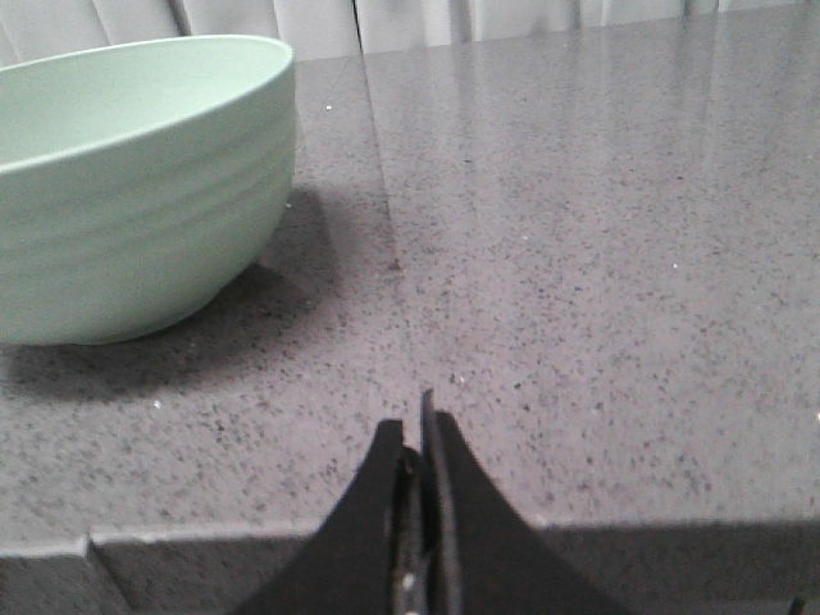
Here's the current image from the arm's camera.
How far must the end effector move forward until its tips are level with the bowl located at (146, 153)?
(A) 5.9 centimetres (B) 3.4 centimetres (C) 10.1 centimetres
C
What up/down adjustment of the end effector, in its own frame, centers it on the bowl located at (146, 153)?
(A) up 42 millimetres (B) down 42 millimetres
A
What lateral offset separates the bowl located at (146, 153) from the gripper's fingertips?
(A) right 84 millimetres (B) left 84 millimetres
B
